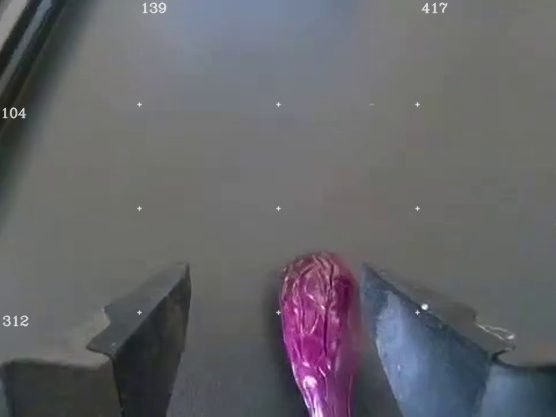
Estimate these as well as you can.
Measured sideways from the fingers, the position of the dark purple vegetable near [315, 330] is 1.1 cm to the right.
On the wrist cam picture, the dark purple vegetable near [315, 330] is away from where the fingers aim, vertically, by 1.3 cm down.
